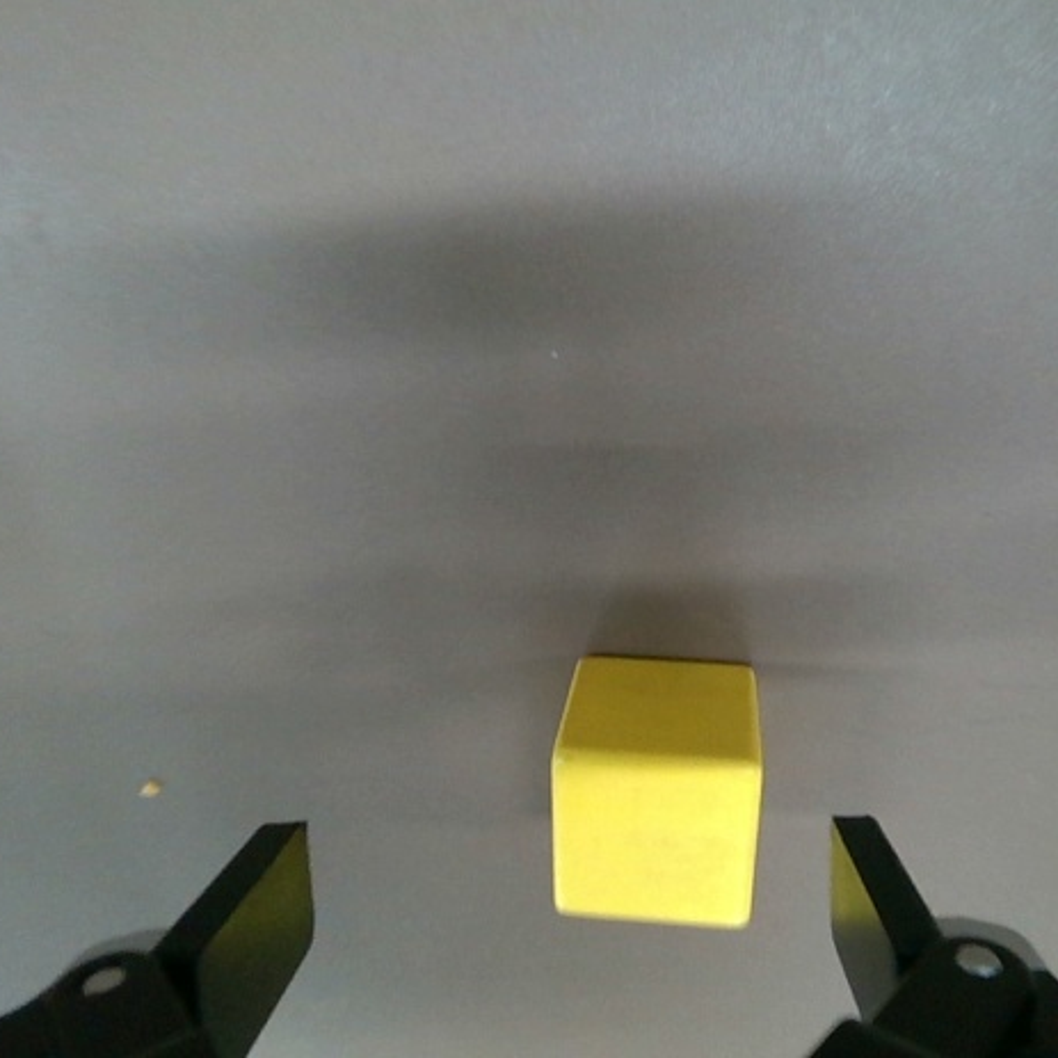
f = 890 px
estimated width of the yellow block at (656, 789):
5.0 cm
